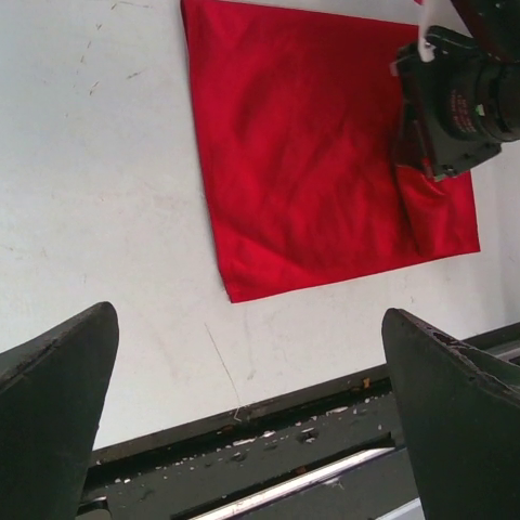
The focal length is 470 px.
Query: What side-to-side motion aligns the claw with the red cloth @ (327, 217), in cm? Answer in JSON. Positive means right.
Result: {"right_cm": 7.0}
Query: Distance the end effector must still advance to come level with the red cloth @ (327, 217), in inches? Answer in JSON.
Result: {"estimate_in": 8.4}
